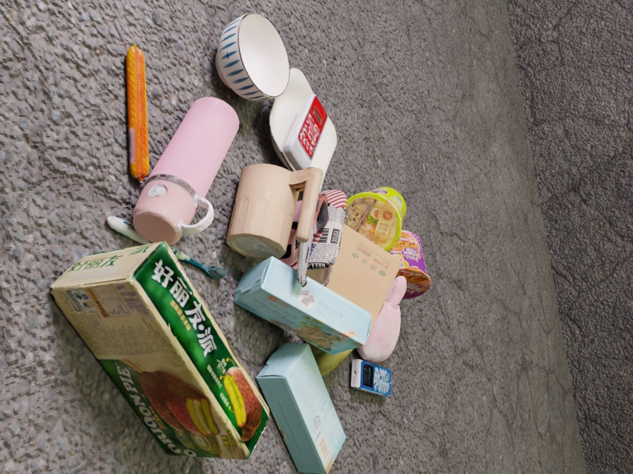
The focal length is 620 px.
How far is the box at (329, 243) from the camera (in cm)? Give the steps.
Opposite edges: (337, 189), (318, 281)
Physical size ~ 14.2 cm
Size in the image = sqrt((337 - 318)**2 + (281 - 189)**2) = 94 px
Depth = focal length * physical size / size in the image = 620 * 14.2 / 94 = 93.7 cm
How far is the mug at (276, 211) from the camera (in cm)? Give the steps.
Opposite edges: (232, 211), (315, 211)
Physical size ~ 10.9 cm
Size in the image = 315 - 232 = 83 px
Depth = focal length * physical size / size in the image = 620 * 10.9 / 83 = 81.4 cm
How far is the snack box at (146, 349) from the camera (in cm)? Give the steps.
Opposite edges: (101, 252), (239, 458)
Physical size ~ 24.8 cm
Size in the image = sqrt((239 - 101)**2 + (458 - 252)**2) = 248 px
Depth = focal length * physical size / size in the image = 620 * 24.8 / 248 = 62.0 cm
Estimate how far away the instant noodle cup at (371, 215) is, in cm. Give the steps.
Opposite edges: (385, 186), (385, 250)
Physical size ~ 11.3 cm
Size in the image = 250 - 186 = 64 px
Depth = focal length * physical size / size in the image = 620 * 11.3 / 64 = 109.5 cm
